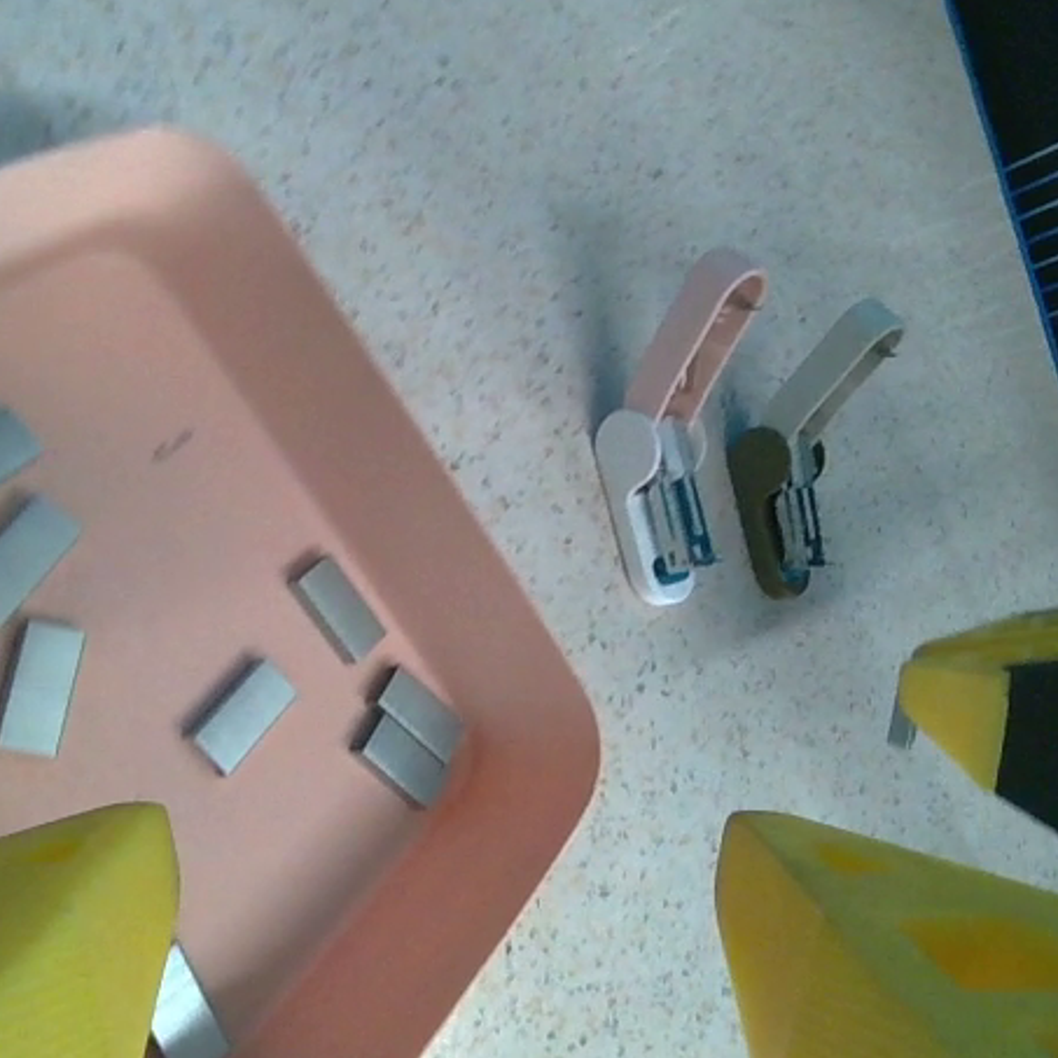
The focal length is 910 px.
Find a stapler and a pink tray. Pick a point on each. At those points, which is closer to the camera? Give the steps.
Stapler: pixel (776, 461), depth ≈ 33.8 cm
Pink tray: pixel (117, 286), depth ≈ 21.8 cm
Comparison: 21.8 < 33.8
Closer: pink tray
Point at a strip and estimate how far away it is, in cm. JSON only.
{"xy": [19, 559], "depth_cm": 18.8}
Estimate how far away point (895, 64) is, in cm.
54.8
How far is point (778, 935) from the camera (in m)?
0.078
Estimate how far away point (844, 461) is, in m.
0.410
